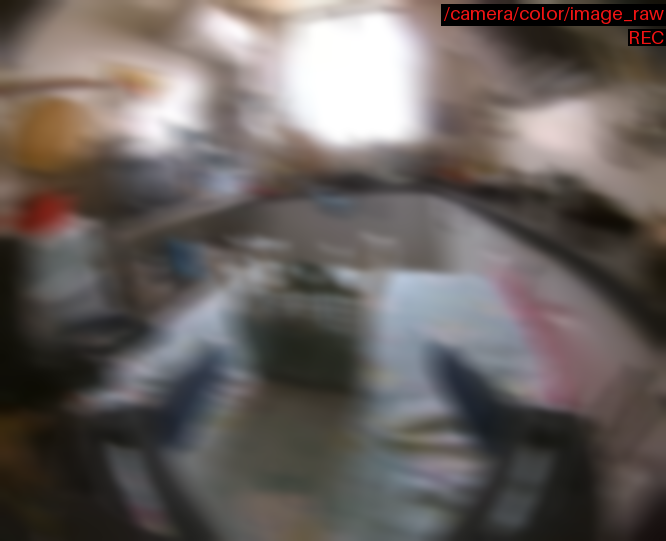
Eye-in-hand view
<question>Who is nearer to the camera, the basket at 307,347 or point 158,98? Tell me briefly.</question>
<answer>Depth-wise, of the basket at 307,347 and point 158,98, the nearer is the basket at 307,347.</answer>
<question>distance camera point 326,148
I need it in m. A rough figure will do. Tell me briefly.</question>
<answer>The distance between the lens and point 326,148 is 2.1 m.</answer>
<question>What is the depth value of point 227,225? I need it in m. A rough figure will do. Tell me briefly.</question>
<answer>The estimated depth of point 227,225 from the camera is 1.9 m.</answer>
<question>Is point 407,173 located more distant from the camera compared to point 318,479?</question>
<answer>yes</answer>
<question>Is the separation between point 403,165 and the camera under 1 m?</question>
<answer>no</answer>
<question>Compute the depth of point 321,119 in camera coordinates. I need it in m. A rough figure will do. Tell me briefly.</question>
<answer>Relative to the camera, point 321,119 sits at a depth of 2.1 m.</answer>
